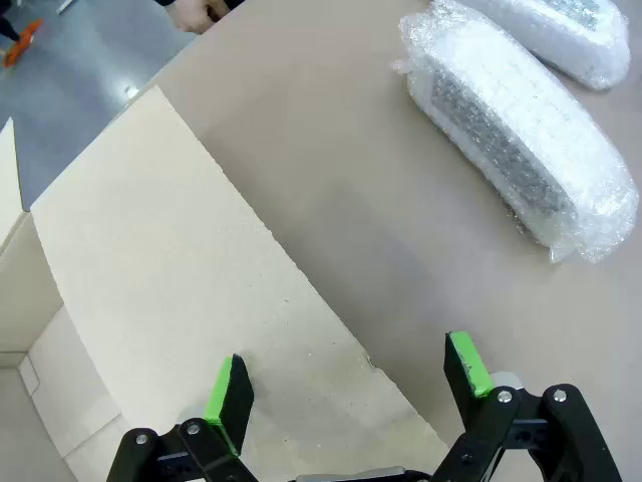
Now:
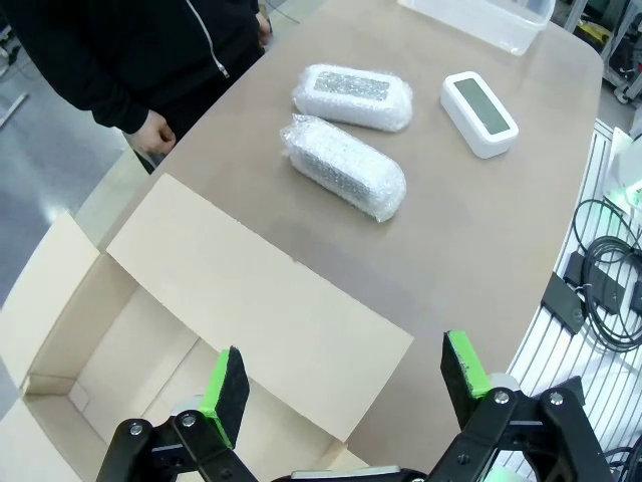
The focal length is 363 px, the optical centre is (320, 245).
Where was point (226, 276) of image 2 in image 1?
[202, 348]
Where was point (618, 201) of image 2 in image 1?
out of view
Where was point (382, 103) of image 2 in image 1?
[591, 34]
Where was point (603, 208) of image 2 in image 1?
out of view
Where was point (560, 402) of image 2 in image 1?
on the gripper
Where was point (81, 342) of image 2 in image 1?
[25, 318]
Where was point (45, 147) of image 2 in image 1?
[115, 23]
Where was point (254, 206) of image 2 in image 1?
[320, 154]
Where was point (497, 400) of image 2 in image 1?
on the gripper
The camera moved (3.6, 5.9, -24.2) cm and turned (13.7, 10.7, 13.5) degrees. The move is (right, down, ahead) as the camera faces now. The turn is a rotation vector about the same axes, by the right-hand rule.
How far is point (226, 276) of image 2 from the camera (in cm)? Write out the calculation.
Match in image 1: (202, 348)
Lens distortion: too large to triangulate
Depth by eye: about 36.3 cm
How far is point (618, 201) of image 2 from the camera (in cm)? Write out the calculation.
Match in image 1: out of view, so can't triangulate
Depth by eye: about 60.4 cm
